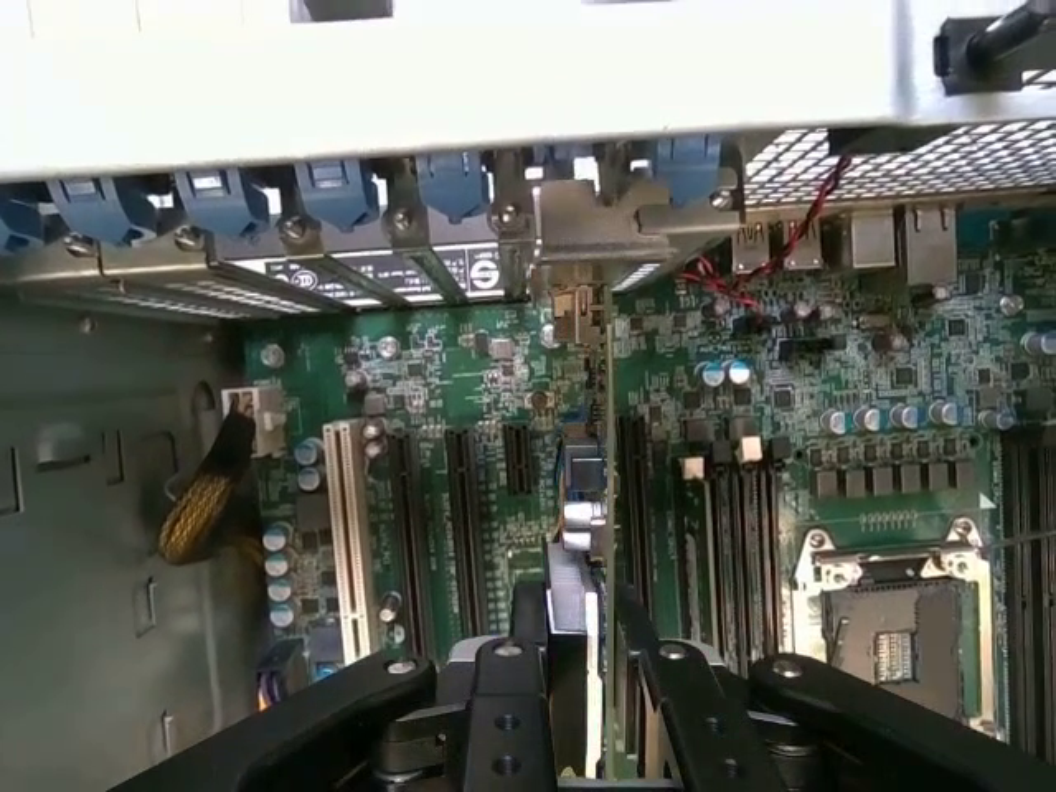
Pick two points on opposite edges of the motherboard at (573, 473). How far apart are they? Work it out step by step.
Actual size ~ 28.2 cm
Endpoints: (256, 473), (1028, 473)
Size in the image = 1028 - 256 = 772 px
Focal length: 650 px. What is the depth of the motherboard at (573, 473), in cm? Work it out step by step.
Distance from the camera = focal length * actual size / size in the image = 650 * 28.2 / 772 = 23.7 cm
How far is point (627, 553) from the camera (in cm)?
23.7
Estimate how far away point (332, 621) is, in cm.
23.7
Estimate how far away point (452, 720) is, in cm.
9.7
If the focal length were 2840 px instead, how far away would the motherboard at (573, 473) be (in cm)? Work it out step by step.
Distance from the camera = focal length * actual size / size in the image = 2840 * 28.2 / 772 = 103.7 cm
